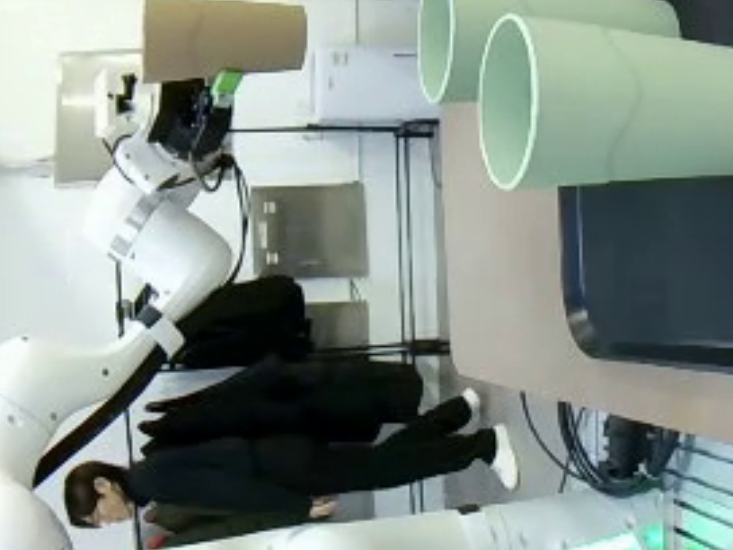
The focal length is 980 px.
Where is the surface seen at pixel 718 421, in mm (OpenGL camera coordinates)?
(218, -90, -574)

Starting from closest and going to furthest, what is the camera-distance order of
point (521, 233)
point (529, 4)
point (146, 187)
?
point (529, 4)
point (521, 233)
point (146, 187)

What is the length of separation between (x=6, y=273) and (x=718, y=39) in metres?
3.918

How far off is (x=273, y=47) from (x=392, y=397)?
318.8cm

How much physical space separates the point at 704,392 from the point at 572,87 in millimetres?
251

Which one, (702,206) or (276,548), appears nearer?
(702,206)

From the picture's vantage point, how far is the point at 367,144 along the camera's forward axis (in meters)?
4.430

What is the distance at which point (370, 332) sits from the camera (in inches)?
173.21

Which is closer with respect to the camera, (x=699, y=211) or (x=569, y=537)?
(x=699, y=211)

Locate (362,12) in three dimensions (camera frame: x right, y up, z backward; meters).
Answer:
(-0.045, 1.182, -4.308)

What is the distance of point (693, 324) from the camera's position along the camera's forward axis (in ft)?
1.976

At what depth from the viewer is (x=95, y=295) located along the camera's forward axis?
13.465ft

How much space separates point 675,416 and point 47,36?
4.016 metres

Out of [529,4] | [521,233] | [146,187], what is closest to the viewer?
[529,4]

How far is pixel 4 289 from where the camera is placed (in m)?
4.043

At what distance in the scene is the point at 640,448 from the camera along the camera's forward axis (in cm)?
95.3

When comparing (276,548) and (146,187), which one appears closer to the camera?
(276,548)

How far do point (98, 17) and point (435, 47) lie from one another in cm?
384.8

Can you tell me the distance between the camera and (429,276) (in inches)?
175.32

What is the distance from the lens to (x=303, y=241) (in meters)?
4.344

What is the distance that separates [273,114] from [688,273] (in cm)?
378.8

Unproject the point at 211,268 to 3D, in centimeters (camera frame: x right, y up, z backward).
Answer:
(-18.0, 1.0, -112.4)

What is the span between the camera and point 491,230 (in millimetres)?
1017
